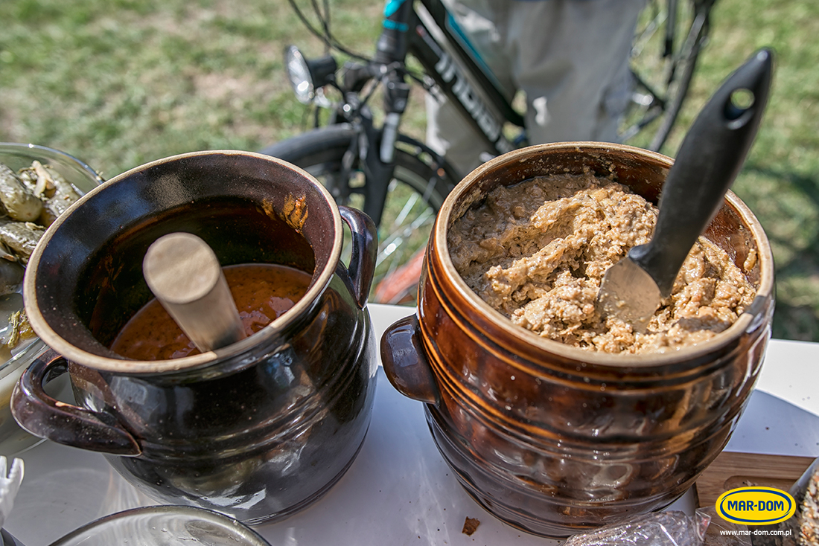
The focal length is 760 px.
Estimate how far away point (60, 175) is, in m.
0.633
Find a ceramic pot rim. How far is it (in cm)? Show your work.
Location: (571, 350)
Edge pixels: (433, 230), (765, 306)
Size in the image = √((765 - 433)² + (306 - 230)²) = 341 px
Real size ≈ 18.9 cm
Distance = focal length × real size / size in the image = 760 × 18.9 / 341 = 42.1 cm
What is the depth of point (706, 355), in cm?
39.0
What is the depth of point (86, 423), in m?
0.425
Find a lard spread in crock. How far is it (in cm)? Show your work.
Location: (572, 260)
Edge pixels: (452, 226), (742, 309)
Size in the image = √((742 - 452)² + (309 - 226)²) = 302 px
Real size ≈ 19.3 cm
Distance = focal length × real size / size in the image = 760 × 19.3 / 302 = 48.6 cm
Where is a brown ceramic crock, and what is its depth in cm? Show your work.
Location: (567, 394)
Edge pixels: (397, 388), (761, 355)
Size in the image = √((761 - 397)² + (388 - 355)²) = 365 px
Real size ≈ 20.7 cm
Distance = focal length × real size / size in the image = 760 × 20.7 / 365 = 43.1 cm
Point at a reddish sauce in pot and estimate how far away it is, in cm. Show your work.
Location: (248, 298)
Edge pixels: (112, 350), (309, 275)
Size in the image = √((309 - 112)² + (350 - 275)²) = 211 px
Real size ≈ 15.0 cm
Distance = focal length × real size / size in the image = 760 × 15.0 / 211 = 54.0 cm
